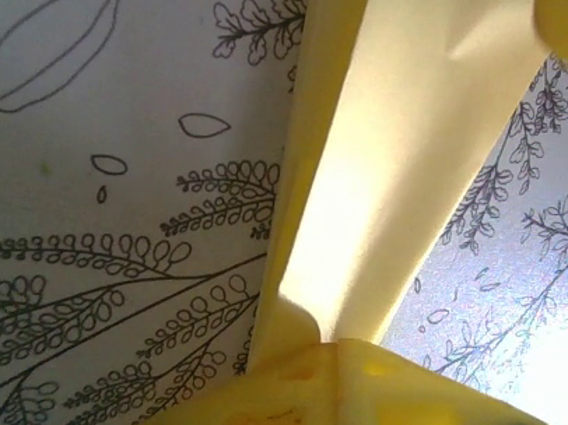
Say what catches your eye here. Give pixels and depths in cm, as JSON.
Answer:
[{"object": "paper", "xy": [421, 71], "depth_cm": 8.3}]

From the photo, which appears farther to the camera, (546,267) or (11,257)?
(546,267)

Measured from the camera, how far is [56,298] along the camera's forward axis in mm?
73

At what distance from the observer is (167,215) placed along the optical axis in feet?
0.250

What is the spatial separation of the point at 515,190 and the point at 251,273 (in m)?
0.058

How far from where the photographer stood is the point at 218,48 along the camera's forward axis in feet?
0.238

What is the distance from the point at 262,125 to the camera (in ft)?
0.257

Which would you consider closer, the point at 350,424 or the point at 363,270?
the point at 350,424

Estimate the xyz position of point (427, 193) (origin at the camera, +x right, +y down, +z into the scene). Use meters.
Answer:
(0.025, -0.003, 0.093)

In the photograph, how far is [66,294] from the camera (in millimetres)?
73

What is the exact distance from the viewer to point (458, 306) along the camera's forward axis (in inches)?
4.25

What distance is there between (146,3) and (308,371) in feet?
0.182

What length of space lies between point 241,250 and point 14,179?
0.104 ft

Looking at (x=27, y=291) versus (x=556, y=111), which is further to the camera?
(x=556, y=111)

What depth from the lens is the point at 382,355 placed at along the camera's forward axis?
85 mm

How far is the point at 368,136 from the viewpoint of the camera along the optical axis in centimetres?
8.3

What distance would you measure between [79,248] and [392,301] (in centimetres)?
5.4

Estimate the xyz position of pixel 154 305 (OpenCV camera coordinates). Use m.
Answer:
(-0.018, 0.013, 0.079)
